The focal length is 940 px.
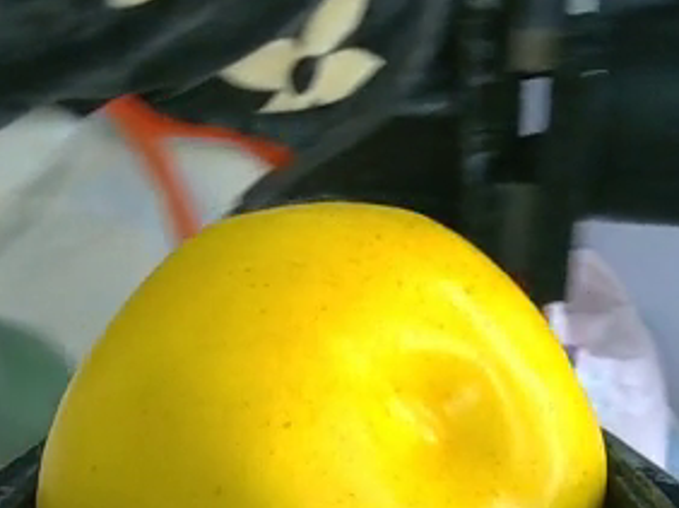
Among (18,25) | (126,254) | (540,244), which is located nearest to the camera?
(540,244)

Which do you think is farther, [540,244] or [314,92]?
[314,92]

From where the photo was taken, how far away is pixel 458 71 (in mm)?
223

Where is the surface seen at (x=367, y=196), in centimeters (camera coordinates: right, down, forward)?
(0.7, -1.5, 26.1)

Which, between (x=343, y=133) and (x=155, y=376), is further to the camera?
(x=343, y=133)

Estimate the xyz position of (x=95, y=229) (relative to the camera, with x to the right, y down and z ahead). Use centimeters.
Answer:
(-15.3, -1.4, 58.9)

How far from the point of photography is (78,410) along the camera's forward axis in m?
0.102

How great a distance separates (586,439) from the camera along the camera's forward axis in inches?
4.35

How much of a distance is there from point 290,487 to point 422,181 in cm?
16.9

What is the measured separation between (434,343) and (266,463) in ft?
0.077

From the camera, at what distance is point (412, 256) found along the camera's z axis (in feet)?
0.356

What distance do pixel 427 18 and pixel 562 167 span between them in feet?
0.146

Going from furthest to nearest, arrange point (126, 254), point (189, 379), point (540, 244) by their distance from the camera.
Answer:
point (126, 254), point (540, 244), point (189, 379)

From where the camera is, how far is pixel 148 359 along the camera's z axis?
0.324 feet

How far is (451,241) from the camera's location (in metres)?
0.115

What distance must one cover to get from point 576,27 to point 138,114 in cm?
49.5

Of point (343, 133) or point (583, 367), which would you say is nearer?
point (343, 133)

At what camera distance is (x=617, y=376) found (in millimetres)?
703

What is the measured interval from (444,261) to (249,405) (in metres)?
0.030

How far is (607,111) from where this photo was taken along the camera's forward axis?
0.697ft

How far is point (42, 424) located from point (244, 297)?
426 millimetres

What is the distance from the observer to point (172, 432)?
9.4 cm

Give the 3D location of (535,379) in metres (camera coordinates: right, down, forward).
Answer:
(0.022, 0.014, 0.107)
